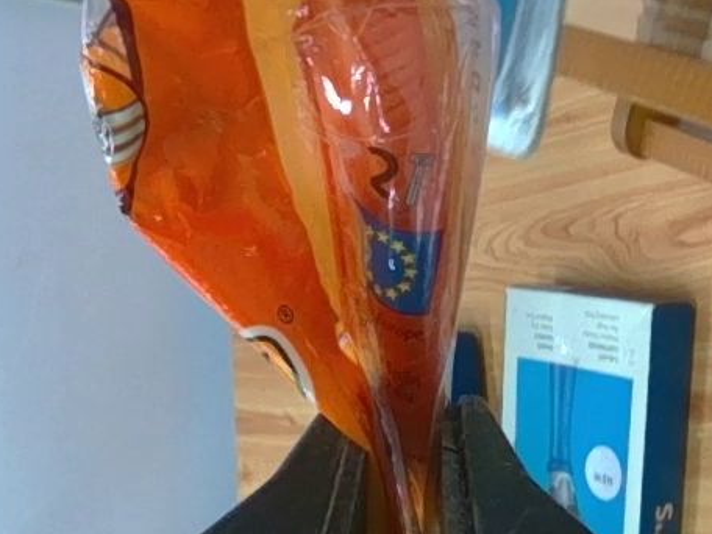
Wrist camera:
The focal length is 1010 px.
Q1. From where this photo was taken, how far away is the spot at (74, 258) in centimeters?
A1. 98.4 centimeters

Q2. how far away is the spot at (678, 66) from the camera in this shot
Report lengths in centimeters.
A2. 34.7 centimeters

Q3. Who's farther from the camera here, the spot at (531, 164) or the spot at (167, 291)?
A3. The spot at (167, 291)

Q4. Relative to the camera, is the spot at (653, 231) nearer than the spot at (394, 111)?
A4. No

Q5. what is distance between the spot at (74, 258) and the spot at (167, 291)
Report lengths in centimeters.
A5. 9.9 centimeters

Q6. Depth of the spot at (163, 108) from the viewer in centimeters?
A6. 10.7 centimeters

